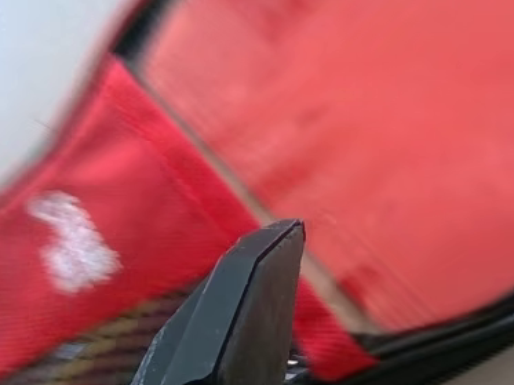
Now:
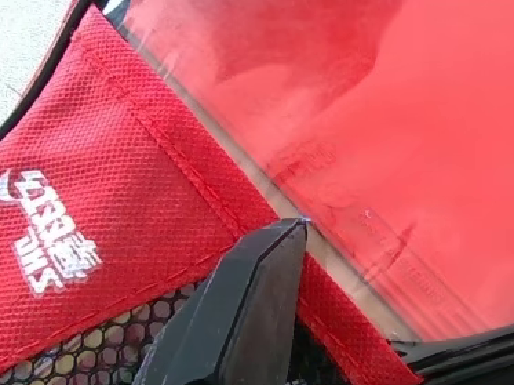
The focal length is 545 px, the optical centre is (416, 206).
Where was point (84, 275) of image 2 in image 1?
[107, 278]
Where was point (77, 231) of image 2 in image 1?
[102, 242]
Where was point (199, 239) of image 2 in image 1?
[199, 249]
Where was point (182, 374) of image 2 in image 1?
on the gripper
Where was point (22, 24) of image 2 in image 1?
[59, 66]
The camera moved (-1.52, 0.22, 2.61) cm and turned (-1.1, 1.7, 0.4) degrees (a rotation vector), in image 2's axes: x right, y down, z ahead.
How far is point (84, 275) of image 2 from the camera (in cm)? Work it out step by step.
Match in image 1: (107, 278)
Lens distortion: small
Corrected for the turn = (107, 278) rotated by (1.1, -1.7, -0.4) degrees = (87, 271)
Parallax in y = 271 - 275 = -4 px, too small to triangulate
Estimated depth ≈ 12.0 cm
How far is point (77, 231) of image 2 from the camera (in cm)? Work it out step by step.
Match in image 1: (102, 242)
Lens distortion: small
Corrected for the turn = (102, 242) rotated by (1.1, -1.7, -0.4) degrees = (81, 234)
Parallax in x = 81 - 77 = 4 px, too small to triangulate
Estimated depth ≈ 12.3 cm
